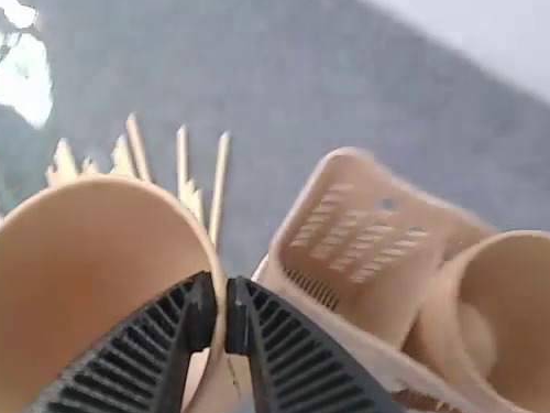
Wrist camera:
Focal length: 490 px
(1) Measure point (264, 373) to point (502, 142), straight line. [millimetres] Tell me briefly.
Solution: Looks like 427 mm.
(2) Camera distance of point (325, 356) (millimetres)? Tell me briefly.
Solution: Roughly 102 mm from the viewpoint.
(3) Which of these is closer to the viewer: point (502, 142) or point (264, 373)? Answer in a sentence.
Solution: It's point (264, 373).
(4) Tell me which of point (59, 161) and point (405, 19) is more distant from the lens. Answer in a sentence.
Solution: It would be point (405, 19).
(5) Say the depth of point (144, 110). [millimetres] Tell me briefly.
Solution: Approximately 411 mm.
